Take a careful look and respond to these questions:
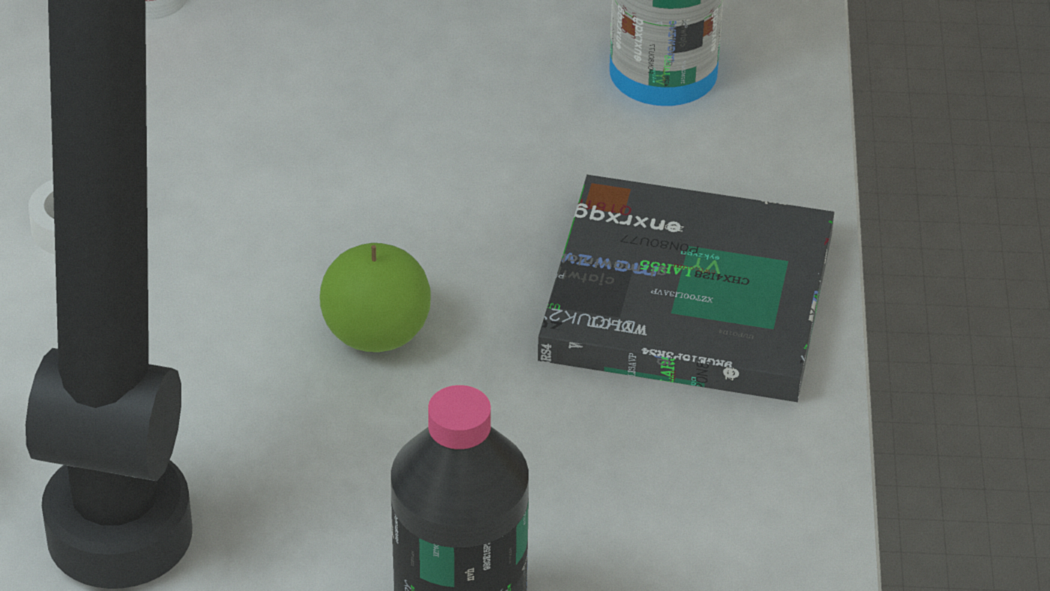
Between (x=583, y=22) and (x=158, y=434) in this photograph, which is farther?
(x=583, y=22)

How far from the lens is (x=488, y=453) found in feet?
4.608

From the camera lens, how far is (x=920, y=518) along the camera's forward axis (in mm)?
2579

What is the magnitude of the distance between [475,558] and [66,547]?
224mm

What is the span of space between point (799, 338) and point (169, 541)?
1.215 ft

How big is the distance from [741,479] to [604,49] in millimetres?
370

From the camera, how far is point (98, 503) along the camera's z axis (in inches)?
58.58

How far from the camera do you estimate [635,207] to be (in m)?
1.700

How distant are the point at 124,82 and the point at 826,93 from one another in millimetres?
585

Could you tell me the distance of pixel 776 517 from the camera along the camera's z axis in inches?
61.24

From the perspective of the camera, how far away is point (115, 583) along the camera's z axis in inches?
59.31

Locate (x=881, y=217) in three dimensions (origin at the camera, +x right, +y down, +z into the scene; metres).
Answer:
(0.349, -0.076, 2.862)

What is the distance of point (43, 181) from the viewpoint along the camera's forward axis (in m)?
1.741

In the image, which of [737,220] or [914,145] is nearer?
[737,220]

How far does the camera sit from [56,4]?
133.9cm

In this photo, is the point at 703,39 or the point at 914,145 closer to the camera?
the point at 703,39

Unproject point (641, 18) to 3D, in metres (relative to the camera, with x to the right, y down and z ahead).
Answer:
(0.070, -0.166, 1.756)
